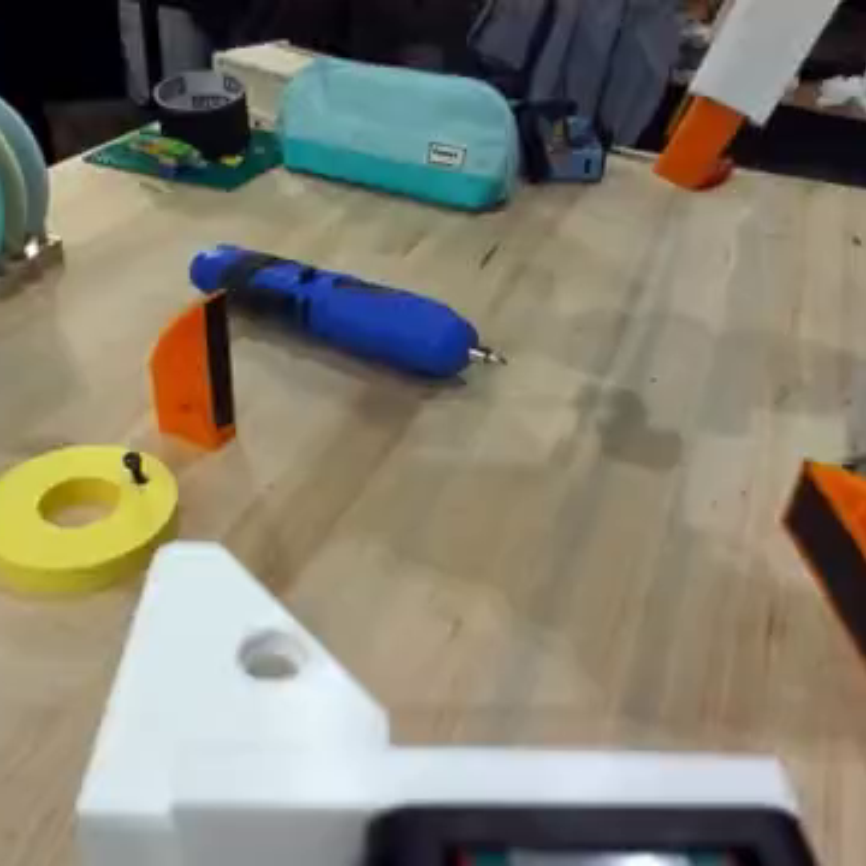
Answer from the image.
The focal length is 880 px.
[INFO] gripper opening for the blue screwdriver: 46 mm
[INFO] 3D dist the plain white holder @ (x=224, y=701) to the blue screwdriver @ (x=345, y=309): 425 mm
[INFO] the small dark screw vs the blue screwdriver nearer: the small dark screw
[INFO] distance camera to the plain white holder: 120 mm
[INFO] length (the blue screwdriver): 215 mm
